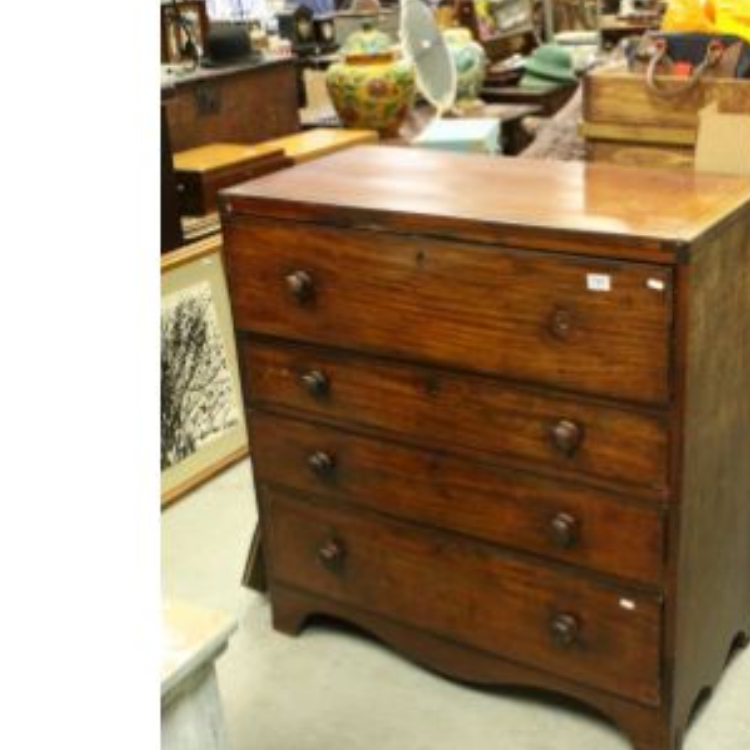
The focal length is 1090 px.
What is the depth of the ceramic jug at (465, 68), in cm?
440.6
